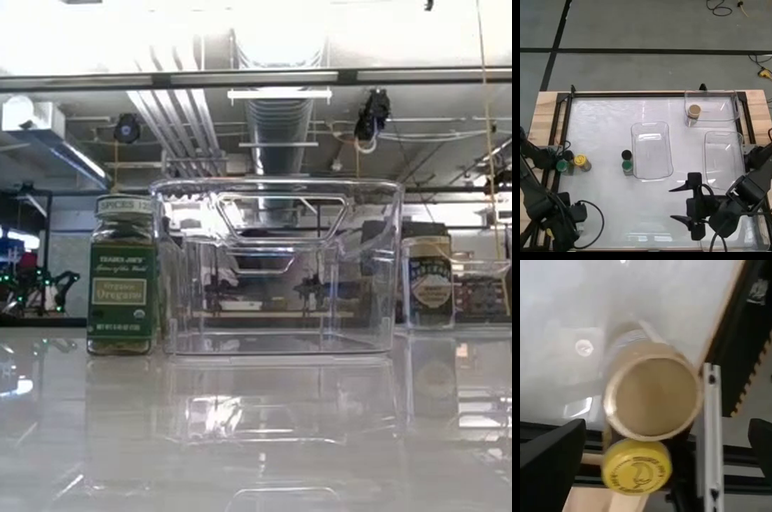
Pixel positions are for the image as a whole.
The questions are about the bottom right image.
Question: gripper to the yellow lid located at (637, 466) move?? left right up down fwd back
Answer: 1.7 centimeters left, 4.6 centimeters down, 2.9 centimeters forward

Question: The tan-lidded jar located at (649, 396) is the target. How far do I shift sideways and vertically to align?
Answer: 0.9 centimeters left, 0.7 centimeters up

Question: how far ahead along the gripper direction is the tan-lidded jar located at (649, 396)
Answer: 2.3 centimeters

